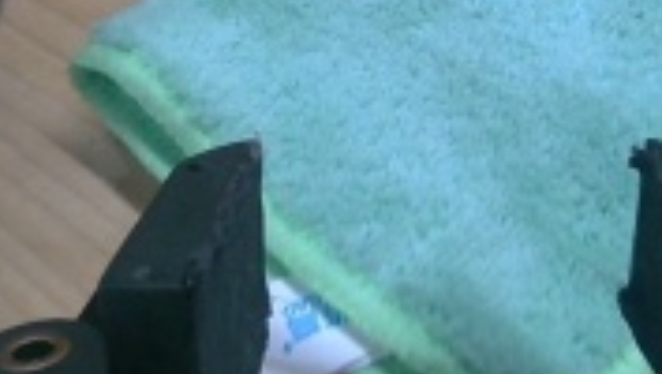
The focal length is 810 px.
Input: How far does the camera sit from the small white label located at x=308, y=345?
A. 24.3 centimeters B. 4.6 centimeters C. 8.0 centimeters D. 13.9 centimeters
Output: D. 13.9 centimeters
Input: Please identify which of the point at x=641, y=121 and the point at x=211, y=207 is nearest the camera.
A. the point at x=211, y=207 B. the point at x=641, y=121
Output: A. the point at x=211, y=207
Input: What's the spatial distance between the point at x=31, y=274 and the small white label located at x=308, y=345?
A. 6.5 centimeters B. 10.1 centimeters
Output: A. 6.5 centimeters
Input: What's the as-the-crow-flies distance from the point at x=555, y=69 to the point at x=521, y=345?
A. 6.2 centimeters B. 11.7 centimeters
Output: A. 6.2 centimeters
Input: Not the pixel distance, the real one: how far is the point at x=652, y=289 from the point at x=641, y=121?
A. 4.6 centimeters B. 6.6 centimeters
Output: B. 6.6 centimeters
